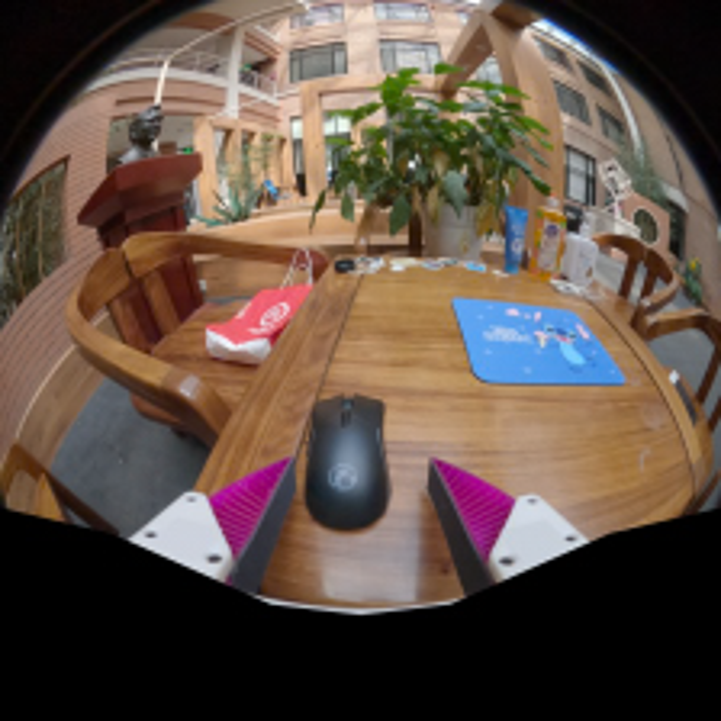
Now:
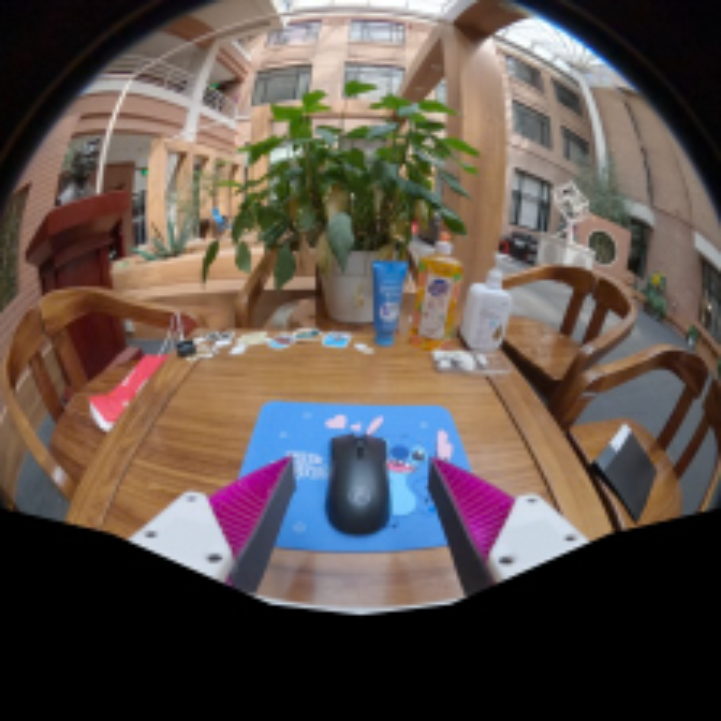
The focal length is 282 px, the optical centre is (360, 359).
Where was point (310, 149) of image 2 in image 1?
[410, 115]
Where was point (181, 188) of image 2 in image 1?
[232, 162]
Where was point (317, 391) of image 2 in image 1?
[485, 294]
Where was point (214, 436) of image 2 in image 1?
[421, 319]
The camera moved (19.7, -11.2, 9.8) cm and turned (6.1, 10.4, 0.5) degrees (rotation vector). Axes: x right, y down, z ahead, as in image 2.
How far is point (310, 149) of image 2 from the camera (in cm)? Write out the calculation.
Match in image 1: (410, 115)
Lens distortion: too large to triangulate
Depth: about 67.5 cm
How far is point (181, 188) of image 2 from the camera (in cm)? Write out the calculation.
Match in image 1: (232, 162)
Lens distortion: too large to triangulate
Depth: about 404.7 cm
